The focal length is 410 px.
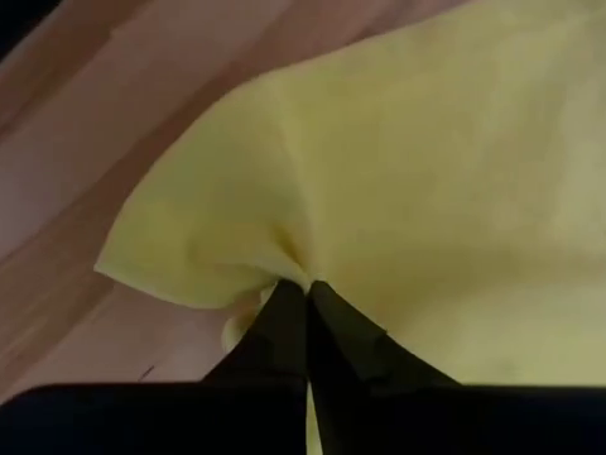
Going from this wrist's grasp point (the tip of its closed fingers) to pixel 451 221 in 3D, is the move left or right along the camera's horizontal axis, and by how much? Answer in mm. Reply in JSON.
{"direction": "right", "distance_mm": 42}

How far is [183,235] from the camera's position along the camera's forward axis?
0.118 metres

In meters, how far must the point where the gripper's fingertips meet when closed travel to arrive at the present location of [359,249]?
0.026

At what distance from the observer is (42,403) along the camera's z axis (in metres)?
0.033

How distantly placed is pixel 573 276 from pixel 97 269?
150 mm

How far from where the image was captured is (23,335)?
0.379 ft

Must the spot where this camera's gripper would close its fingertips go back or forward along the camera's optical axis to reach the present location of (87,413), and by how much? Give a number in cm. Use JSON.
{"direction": "back", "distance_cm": 7.6}

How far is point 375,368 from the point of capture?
0.063m

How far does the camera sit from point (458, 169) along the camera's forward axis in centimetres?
12.7

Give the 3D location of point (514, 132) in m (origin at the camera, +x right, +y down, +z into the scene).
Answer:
(0.064, -0.029, 0.128)

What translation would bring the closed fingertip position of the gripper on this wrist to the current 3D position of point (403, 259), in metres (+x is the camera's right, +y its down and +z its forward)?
(0.028, -0.010, 0.019)

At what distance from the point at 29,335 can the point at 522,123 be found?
0.161 metres

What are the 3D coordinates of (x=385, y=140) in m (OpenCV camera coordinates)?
(0.024, -0.026, 0.123)

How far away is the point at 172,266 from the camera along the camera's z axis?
0.118 metres

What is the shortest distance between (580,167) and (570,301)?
0.044 metres

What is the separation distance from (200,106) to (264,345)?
0.074m

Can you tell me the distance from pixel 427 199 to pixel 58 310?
0.378ft

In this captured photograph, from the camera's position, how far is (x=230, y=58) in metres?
0.114

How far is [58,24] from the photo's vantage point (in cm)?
10.6

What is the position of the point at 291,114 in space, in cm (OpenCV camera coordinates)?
(-0.4, -3.3, 11.8)

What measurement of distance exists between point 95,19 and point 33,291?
79mm

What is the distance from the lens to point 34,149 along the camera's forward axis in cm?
10.9
